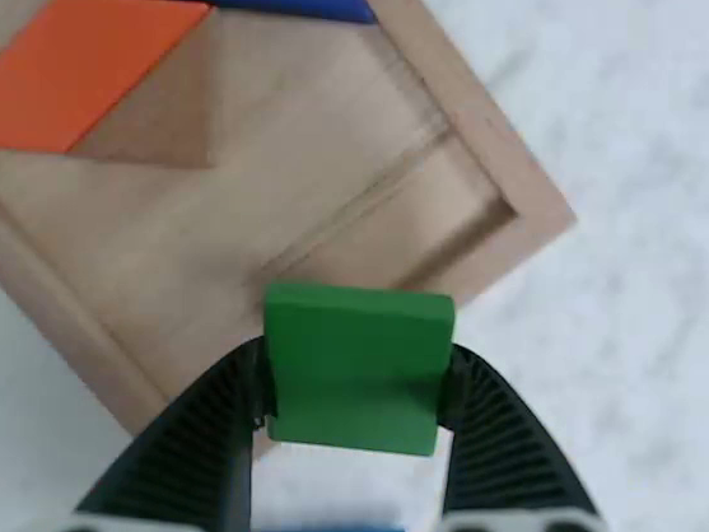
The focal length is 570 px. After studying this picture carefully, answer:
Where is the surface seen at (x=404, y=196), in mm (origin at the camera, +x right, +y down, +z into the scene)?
(13, -18, 145)

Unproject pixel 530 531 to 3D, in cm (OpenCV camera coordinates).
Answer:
(2.3, 3.5, 7.6)

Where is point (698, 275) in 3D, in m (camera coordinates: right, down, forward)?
(0.087, 0.002, 0.145)

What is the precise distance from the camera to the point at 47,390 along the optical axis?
0.158 m

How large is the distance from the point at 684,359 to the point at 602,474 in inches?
1.47

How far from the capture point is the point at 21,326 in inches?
6.12

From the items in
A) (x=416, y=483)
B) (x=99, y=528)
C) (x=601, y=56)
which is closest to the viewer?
(x=99, y=528)

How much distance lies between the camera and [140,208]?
5.84 inches

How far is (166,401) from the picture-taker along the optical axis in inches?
6.18

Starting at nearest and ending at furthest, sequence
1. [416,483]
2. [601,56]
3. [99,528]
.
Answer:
[99,528]
[601,56]
[416,483]

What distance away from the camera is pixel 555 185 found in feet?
0.470

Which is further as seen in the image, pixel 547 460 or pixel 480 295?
pixel 480 295

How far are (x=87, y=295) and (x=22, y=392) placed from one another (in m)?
0.034

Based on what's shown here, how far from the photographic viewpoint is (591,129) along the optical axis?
0.141 metres

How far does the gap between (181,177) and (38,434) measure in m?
0.083

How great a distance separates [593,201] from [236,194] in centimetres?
9.0

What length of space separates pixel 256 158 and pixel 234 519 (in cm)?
8.7

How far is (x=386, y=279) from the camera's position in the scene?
149 millimetres

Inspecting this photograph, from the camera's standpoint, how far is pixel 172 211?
0.148 meters

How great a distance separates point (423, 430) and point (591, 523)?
51 millimetres

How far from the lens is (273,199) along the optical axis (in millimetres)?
147

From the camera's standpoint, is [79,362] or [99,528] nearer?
[99,528]
